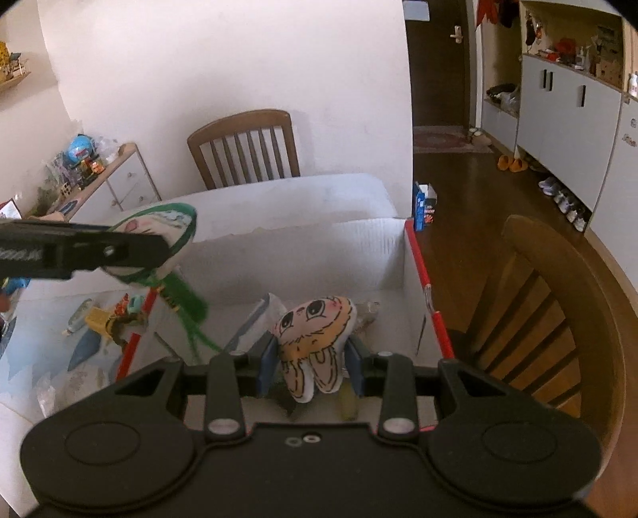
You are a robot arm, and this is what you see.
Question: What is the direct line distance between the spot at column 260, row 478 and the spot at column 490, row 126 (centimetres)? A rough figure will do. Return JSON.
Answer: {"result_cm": 307}

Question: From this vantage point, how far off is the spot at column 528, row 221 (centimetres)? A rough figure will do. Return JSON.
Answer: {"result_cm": 40}

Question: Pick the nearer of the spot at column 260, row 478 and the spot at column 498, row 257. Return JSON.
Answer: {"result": "spot at column 260, row 478"}

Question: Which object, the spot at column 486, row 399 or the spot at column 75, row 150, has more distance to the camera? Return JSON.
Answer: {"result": "spot at column 75, row 150"}

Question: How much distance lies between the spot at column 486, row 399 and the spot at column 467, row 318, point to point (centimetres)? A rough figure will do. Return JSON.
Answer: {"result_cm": 127}

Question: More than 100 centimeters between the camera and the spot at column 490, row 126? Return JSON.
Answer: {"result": true}

